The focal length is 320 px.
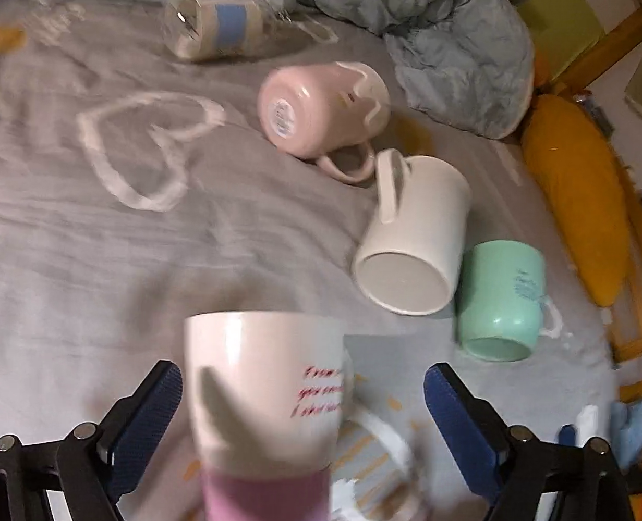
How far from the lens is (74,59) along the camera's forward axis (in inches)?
7.88

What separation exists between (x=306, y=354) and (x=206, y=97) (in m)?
0.255

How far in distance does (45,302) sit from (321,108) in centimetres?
22.9

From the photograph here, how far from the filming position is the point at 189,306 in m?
0.180

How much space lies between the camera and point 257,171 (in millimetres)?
249

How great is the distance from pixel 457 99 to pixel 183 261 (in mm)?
503

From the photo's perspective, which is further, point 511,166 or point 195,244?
point 511,166

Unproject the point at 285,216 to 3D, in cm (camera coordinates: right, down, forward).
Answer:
(-2.7, -3.4, 24.2)

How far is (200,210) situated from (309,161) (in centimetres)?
11.1

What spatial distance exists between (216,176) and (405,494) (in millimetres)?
282

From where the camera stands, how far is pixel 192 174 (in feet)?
0.725

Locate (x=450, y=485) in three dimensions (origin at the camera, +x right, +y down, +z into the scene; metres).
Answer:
(0.115, 0.188, 0.207)

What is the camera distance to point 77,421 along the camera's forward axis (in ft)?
0.382

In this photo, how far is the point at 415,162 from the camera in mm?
257

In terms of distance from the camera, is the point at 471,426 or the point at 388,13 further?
the point at 388,13

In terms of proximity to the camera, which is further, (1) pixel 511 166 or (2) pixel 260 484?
(1) pixel 511 166

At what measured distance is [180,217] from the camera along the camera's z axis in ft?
0.663

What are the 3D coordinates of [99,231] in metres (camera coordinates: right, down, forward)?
(-0.139, -0.020, 0.167)

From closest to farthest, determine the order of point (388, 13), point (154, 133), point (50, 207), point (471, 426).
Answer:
1. point (471, 426)
2. point (50, 207)
3. point (154, 133)
4. point (388, 13)

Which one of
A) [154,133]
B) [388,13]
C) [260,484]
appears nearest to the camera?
[260,484]

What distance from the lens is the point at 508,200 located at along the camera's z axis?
1.557ft

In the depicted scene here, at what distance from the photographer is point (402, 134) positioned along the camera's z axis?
1.247 ft

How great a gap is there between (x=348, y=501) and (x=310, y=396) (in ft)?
0.384
